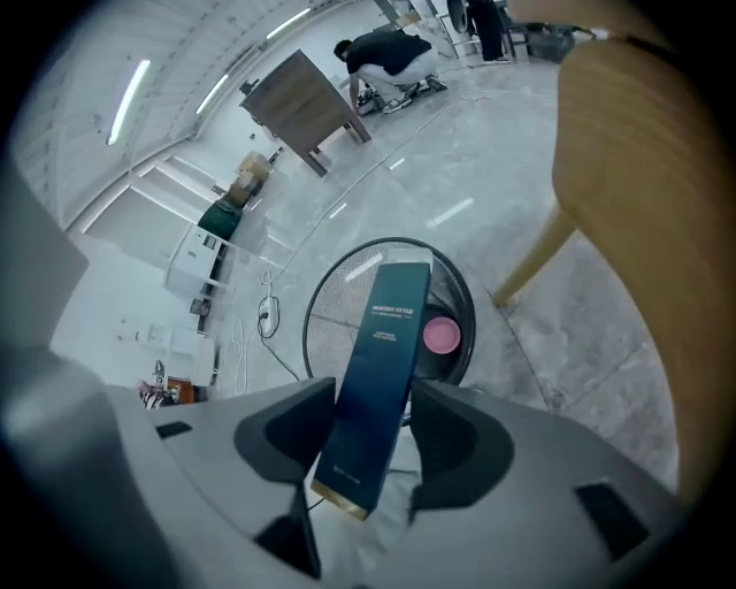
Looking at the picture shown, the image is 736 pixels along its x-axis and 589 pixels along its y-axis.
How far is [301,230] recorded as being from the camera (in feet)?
3.13

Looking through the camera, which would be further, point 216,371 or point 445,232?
point 216,371

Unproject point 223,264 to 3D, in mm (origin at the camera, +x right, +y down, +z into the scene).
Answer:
(-2292, -483, 2175)

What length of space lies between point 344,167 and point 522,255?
1.12 meters

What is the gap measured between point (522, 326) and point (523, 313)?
0.03m

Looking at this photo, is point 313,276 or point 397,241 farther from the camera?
point 313,276

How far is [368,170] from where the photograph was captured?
2.648 ft

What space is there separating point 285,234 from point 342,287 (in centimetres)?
102.6

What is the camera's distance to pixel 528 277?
0.22 metres

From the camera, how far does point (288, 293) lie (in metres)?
0.81

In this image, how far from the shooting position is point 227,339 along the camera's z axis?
3.761ft

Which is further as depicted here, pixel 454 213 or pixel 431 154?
pixel 431 154

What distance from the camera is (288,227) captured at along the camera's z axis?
43.18 inches

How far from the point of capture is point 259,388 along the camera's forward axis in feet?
2.38

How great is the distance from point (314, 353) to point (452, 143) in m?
0.93

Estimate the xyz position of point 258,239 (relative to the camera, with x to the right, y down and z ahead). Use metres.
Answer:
(-1.077, -0.524, 1.425)

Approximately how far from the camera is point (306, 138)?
2.761 ft

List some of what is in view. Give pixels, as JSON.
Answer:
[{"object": "trash bin", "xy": [337, 306]}, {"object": "blue box", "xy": [389, 321]}]
